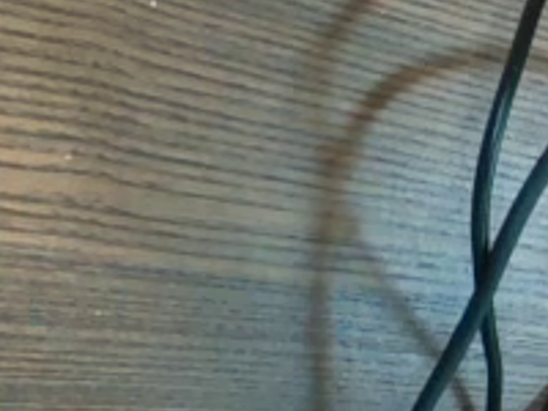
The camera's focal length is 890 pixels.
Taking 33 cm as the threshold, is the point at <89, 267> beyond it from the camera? No.
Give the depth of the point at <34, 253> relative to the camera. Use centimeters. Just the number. 16.7
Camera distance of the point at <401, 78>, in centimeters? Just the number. 19.8
